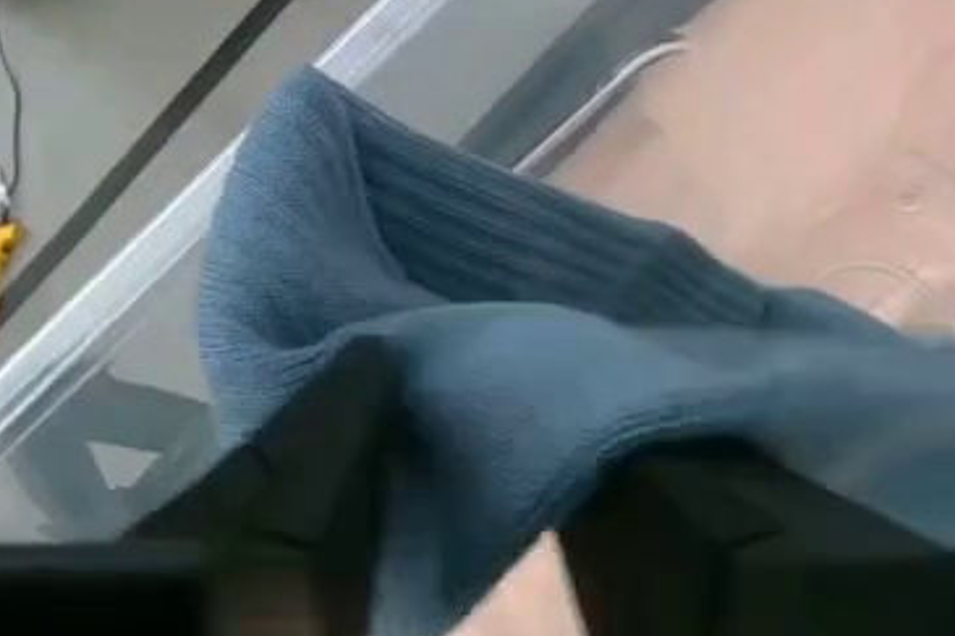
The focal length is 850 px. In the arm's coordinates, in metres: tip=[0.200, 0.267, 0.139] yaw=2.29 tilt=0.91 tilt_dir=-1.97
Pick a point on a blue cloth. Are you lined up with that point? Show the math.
Blue cloth: pixel (579, 365)
Where the gripper would land if it went straight down: (451, 362)
Offset right in the image: about 0.022 m
Offset up in the image: about -0.007 m
Image right, in the arm's axes = (cos(yaw), sin(yaw)) = (cos(2.29), sin(2.29)) = (-0.659, 0.752)
Image up, in the arm's axes = (-sin(yaw), cos(yaw)) = (-0.752, -0.659)
Move = offset right * image right + offset up * image up = 0.022 * (-0.659, 0.752) + (-0.007) * (-0.752, -0.659) = (-0.009, 0.021) m
New position = tip + move = (0.200, 0.267) + (-0.009, 0.021) = (0.191, 0.288) m
Distance to move = sqrt((-0.009)^2 + 0.021^2) = 0.023 m
Lined up (within 0.02 m)? 0.023 >= 0.02, so no
